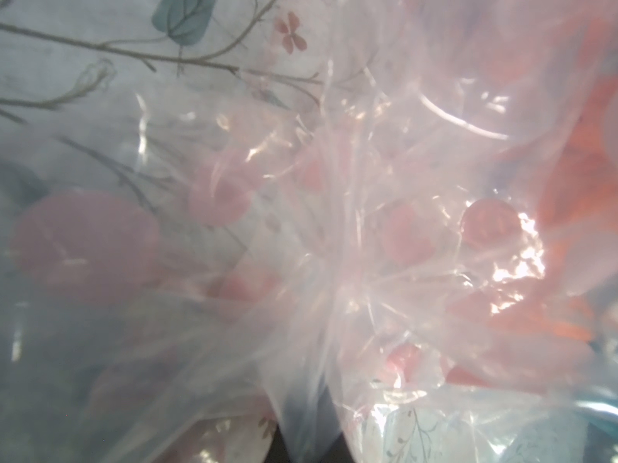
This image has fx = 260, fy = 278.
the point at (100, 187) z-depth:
0.071 metres
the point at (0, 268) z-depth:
0.061 metres
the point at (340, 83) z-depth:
0.111 metres
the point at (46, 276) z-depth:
0.066 metres
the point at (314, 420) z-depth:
0.069 metres
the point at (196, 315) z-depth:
0.086 metres
